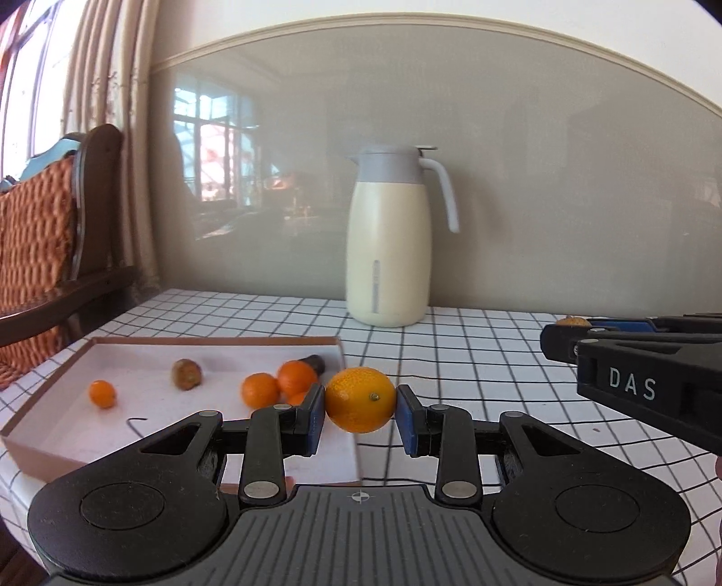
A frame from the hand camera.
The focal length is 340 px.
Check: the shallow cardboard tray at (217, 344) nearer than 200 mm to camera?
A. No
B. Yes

A

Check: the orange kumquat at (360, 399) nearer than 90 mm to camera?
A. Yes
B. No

B

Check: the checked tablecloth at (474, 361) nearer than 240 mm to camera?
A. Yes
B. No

B

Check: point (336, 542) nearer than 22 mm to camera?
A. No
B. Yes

A

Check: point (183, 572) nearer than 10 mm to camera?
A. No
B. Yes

A

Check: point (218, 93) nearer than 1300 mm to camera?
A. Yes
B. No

A

